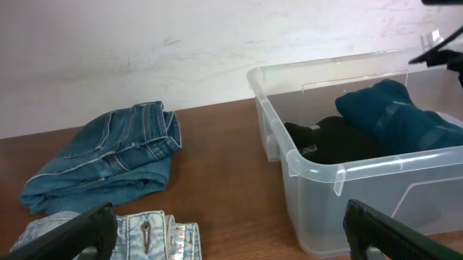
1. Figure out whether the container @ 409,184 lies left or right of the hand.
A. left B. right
B. right
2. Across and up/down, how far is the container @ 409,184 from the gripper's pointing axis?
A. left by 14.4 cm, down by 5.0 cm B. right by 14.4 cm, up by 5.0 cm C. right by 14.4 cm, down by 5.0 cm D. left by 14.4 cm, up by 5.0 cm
C. right by 14.4 cm, down by 5.0 cm
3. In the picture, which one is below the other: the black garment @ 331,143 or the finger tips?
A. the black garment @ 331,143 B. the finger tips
B. the finger tips
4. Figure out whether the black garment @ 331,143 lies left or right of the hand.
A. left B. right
B. right
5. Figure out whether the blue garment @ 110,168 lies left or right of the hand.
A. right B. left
B. left
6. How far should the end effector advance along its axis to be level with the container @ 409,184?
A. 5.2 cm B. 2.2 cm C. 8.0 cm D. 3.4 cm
C. 8.0 cm
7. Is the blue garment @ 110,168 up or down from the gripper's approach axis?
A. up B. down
B. down
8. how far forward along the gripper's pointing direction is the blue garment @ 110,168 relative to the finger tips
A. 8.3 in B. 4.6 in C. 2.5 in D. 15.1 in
A. 8.3 in
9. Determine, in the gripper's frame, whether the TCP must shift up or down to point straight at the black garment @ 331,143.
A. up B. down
B. down
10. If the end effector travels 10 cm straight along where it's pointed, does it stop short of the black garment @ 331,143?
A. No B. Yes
B. Yes
